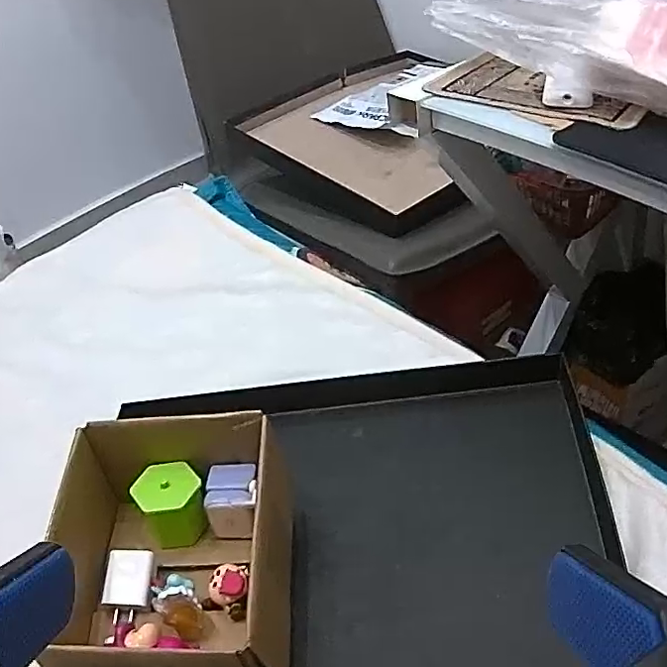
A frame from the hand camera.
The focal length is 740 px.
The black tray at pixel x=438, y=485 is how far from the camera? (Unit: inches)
Approximately 22.5 in.

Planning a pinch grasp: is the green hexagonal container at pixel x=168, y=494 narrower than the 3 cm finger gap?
no

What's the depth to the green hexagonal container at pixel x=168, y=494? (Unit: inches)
Around 21.2 in.

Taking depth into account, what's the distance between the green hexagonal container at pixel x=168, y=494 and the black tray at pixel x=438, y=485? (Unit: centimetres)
The distance is about 20.8 cm.

